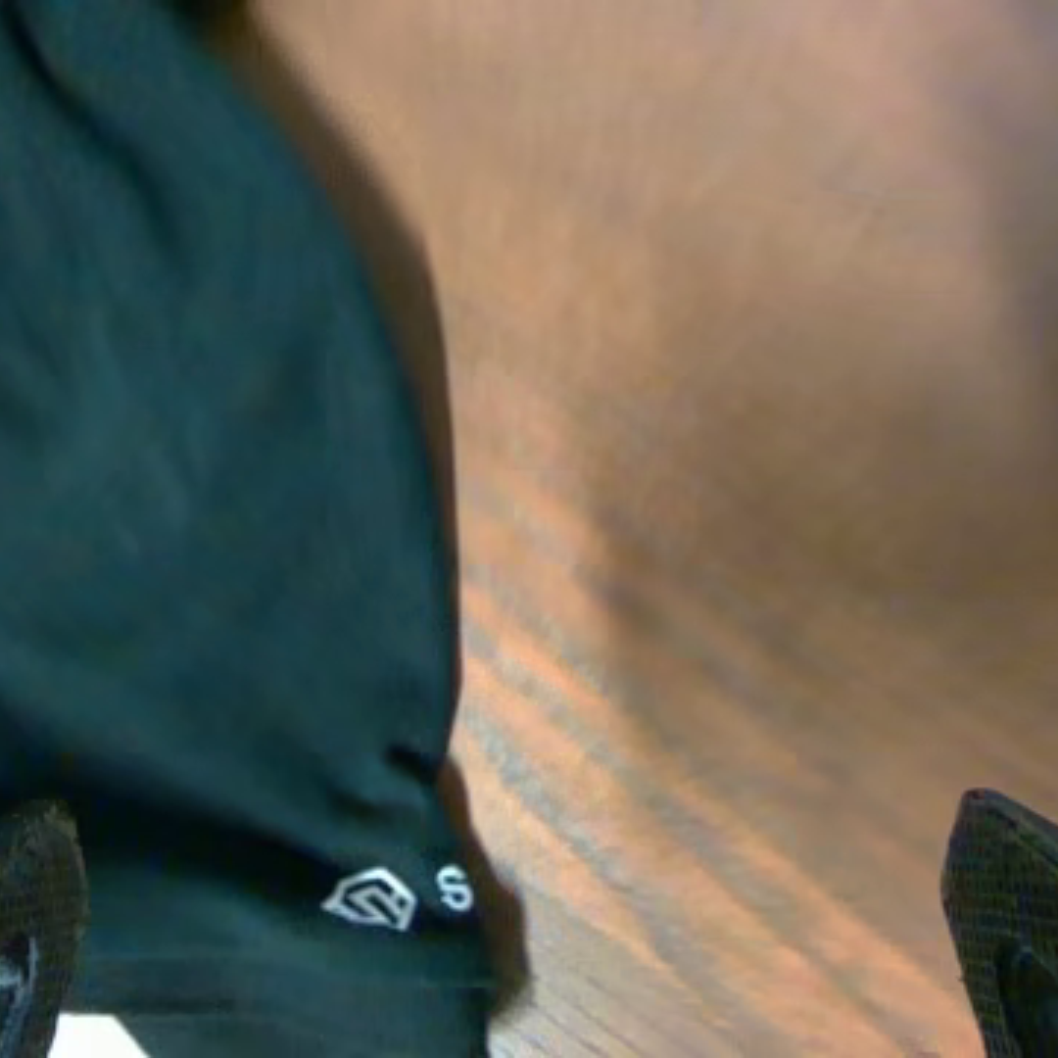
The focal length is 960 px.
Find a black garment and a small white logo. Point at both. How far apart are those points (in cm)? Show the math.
Black garment: pixel (7, 533), depth ≈ 22.6 cm
Small white logo: pixel (374, 900), depth ≈ 20.3 cm
Gap in the image plane ≈ 12.0 cm
Depth gap = 22.6 - 20.3 = 2.3 cm
Straight-line distance = √(gap in the image plane² + depth gap²) = √(12.0² + 2.3²) = 12.2 cm
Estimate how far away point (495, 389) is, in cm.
22.9
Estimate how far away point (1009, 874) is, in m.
0.084
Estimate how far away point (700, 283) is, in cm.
23.0
